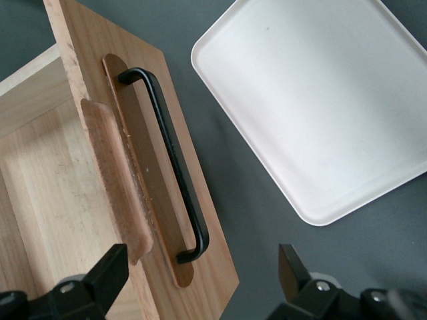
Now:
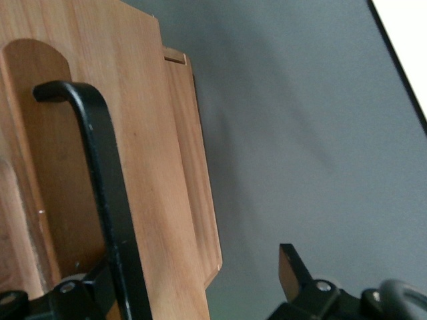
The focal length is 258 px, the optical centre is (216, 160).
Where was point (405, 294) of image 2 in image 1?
on the gripper
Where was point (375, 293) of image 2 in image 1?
on the gripper
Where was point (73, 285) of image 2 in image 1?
on the gripper
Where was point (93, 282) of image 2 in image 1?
on the gripper
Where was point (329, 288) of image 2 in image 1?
on the gripper
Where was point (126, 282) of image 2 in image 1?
on the gripper
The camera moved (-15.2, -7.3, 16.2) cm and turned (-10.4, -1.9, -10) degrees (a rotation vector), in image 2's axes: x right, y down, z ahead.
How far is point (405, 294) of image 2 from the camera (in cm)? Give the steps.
Same point in image 1: it moves with the camera, so can't triangulate
Depth by eye ≈ 8.9 cm
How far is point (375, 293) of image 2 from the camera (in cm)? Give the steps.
Same point in image 1: it moves with the camera, so can't triangulate
Depth by eye ≈ 8.9 cm
